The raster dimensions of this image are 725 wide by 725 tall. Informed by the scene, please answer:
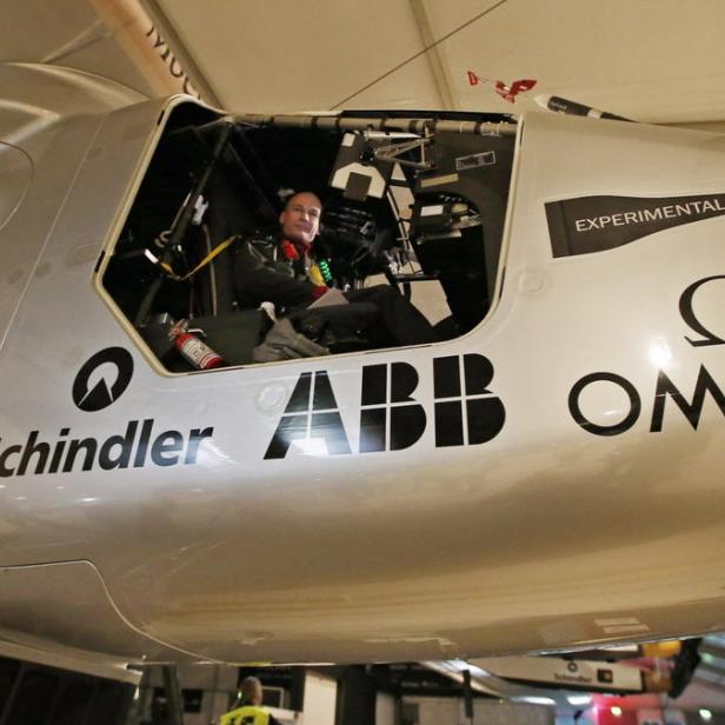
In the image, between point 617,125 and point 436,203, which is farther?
point 436,203

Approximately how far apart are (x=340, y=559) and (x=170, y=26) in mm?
3010

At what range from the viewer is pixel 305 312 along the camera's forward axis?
1729 millimetres

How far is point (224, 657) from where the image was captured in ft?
5.45

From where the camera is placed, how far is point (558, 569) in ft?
3.94

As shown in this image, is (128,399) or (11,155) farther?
(11,155)

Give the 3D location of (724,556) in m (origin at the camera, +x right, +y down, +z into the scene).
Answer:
(0.61, 0.33, 1.12)

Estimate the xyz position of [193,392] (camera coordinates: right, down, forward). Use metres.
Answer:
(-0.36, 0.06, 1.43)

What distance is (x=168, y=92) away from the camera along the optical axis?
2.85 metres

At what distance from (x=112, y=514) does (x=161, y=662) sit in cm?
69

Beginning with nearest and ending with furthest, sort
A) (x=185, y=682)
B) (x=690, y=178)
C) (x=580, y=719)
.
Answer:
(x=690, y=178)
(x=185, y=682)
(x=580, y=719)

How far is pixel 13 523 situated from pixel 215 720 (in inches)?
232

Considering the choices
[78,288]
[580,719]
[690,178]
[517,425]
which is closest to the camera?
[517,425]

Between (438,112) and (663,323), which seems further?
(438,112)

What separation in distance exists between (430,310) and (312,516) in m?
2.36

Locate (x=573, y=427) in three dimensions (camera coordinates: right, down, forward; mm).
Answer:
(369, 114, 1154)

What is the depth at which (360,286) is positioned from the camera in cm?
275

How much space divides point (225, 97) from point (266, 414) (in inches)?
111

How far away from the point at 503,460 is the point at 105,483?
0.81 m

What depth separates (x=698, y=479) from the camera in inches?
43.1

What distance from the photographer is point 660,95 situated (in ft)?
10.5

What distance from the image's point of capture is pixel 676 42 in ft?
9.69

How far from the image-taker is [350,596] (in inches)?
52.6
